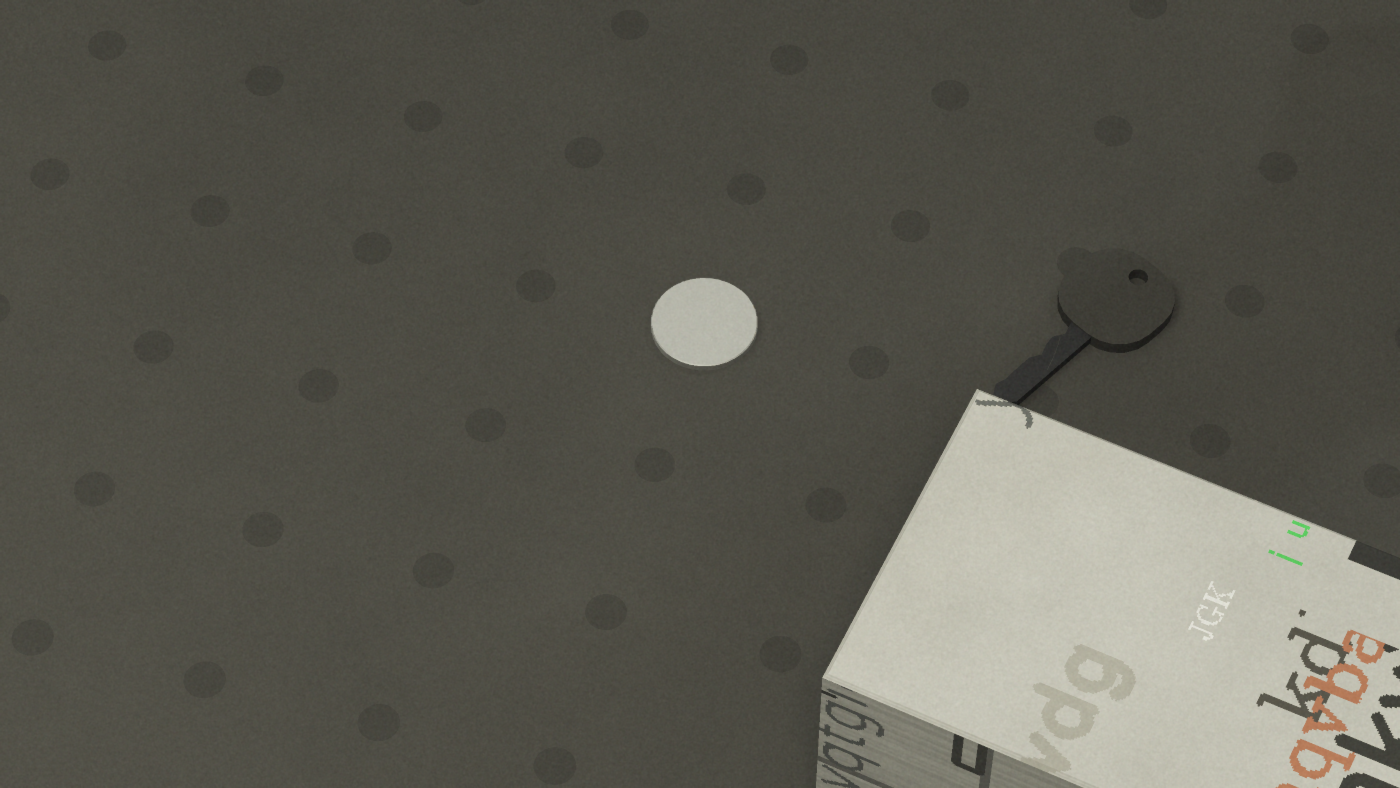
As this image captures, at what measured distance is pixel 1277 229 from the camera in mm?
879

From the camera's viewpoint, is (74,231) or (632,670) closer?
(632,670)

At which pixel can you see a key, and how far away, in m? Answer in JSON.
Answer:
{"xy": [1098, 316], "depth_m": 0.863}

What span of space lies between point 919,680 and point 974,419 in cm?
5.6

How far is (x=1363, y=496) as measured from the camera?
84.4 centimetres

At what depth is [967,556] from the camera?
0.76 metres

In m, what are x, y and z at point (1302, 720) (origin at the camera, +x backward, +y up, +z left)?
(-0.738, -0.057, -0.105)

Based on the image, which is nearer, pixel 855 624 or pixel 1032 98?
pixel 855 624

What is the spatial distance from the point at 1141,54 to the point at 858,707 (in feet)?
0.70

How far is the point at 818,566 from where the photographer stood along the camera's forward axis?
0.83 m

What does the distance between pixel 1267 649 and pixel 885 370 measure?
139mm

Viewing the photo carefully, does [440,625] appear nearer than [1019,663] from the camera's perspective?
No

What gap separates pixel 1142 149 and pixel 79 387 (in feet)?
0.74

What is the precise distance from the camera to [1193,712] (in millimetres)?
739

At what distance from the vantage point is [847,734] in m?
0.76

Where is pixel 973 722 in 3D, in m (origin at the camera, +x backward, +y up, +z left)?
(-0.738, -0.057, -0.048)

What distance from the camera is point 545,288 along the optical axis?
87.1 cm

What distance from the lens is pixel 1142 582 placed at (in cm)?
75.3
